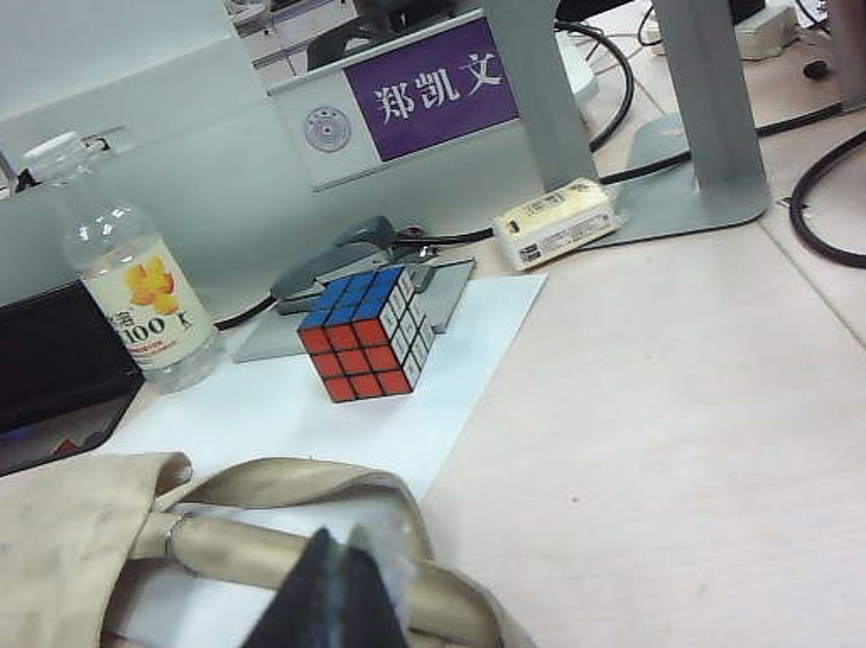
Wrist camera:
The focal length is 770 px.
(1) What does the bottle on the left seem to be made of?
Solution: It seems to be made of clear plastic.
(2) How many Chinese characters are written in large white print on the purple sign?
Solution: There are three large white characters on the purple sign.
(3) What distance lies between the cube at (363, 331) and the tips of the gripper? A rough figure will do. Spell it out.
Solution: Thirty-six centimetres.
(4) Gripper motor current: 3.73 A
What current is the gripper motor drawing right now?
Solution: The gripper motor is drawing 3.73 A.
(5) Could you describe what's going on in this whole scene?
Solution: This is a tilted view of an office desk with a puzzle cube sitting near a sheet of white paper, along with a clear bottle, a stapler-like tool and a small wrapped pack. A beige cloth item with a strap lies in the foreground, and a purple sign with Chinese characters is on the partition behind. Cables and a grey metal stand are visible toward the back right.
